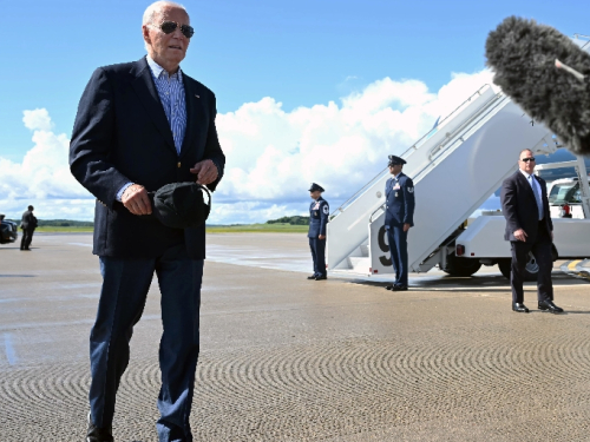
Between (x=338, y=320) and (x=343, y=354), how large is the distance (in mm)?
1580

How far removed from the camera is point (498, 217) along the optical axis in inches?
387

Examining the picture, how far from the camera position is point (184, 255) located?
2.80 m

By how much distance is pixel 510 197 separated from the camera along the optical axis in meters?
6.97

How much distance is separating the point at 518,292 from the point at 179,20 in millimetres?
5239

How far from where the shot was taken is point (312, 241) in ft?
38.3

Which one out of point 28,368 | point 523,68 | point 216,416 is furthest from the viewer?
point 28,368

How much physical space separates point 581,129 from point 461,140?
28.3ft

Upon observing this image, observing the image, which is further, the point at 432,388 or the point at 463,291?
the point at 463,291

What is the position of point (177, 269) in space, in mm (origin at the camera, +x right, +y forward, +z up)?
(-484, 2794, -201)

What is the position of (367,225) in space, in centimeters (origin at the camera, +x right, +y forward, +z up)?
(115, 1041, -8)

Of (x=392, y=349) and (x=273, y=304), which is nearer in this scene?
(x=392, y=349)

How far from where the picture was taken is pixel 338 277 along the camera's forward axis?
37.7 feet

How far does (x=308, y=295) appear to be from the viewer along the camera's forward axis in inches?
338

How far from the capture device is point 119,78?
2.74 meters

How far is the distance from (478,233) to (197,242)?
757cm

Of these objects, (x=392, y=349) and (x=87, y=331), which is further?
(x=87, y=331)

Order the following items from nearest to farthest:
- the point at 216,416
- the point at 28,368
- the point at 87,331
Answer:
the point at 216,416 → the point at 28,368 → the point at 87,331

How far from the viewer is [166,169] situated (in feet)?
9.05

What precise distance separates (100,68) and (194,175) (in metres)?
0.56

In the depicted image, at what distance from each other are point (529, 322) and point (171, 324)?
432 centimetres

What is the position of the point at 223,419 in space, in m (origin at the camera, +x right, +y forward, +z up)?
(-0.35, 3.35, -0.99)

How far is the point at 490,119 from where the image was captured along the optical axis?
9.70 meters
